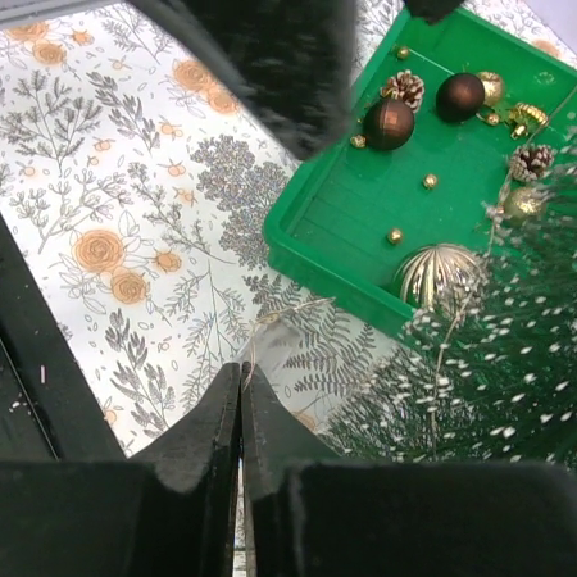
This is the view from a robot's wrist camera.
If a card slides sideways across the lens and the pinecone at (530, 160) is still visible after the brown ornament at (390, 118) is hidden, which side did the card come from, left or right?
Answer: left
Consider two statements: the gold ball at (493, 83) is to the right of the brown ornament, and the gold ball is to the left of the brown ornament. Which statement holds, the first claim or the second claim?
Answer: the first claim
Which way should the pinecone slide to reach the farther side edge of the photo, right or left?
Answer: left
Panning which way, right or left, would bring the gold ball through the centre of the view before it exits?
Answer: right
